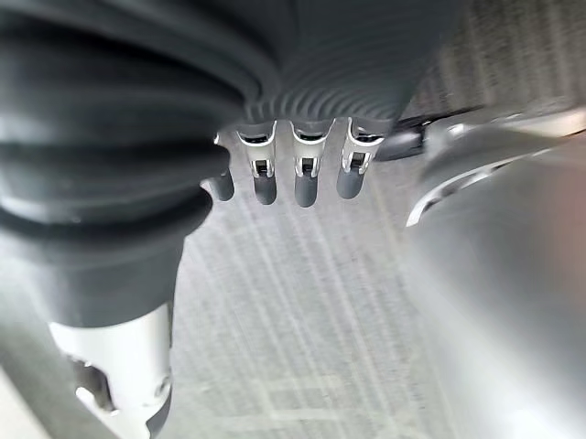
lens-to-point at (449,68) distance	51.9 centimetres
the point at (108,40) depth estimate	4.1 centimetres
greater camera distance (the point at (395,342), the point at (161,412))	the point at (395,342)
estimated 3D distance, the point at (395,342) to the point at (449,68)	61.4 centimetres
